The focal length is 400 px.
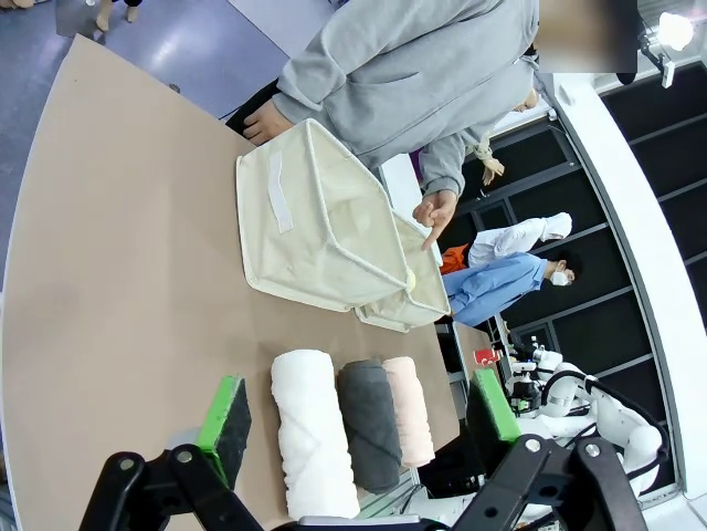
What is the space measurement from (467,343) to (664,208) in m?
2.985

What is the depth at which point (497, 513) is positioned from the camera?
0.244ft

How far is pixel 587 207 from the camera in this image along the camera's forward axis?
3.794 metres

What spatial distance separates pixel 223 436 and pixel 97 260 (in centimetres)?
29.7

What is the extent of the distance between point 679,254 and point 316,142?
4.165 meters

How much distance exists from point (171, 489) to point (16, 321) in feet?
0.846

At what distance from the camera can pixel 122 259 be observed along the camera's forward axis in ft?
1.140

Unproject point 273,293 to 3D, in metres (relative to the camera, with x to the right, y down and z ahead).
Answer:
(-0.111, 0.031, 0.553)

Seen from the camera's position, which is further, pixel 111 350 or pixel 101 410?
pixel 111 350

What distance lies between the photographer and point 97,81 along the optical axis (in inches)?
14.38

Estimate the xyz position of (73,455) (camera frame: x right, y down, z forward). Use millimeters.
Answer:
(-217, 142, 234)

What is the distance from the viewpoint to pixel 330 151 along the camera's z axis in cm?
63.3

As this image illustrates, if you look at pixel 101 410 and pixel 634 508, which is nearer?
pixel 634 508

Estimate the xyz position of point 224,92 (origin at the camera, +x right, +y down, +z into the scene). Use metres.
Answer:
(-0.709, -0.991, 1.993)

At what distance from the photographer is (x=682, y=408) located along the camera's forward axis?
9.224 ft

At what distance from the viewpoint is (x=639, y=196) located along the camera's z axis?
335.5cm

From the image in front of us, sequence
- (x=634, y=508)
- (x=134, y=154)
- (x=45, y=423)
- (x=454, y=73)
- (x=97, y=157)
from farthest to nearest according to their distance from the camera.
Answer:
(x=454, y=73), (x=134, y=154), (x=97, y=157), (x=45, y=423), (x=634, y=508)

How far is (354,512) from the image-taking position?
0.413 metres

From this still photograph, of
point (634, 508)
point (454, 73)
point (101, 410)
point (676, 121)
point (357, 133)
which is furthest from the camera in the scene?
point (676, 121)

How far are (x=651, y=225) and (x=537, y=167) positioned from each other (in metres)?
1.440

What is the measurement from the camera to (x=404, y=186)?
1.705 m

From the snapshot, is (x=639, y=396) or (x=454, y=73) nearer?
(x=454, y=73)

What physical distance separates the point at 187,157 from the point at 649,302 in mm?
4199
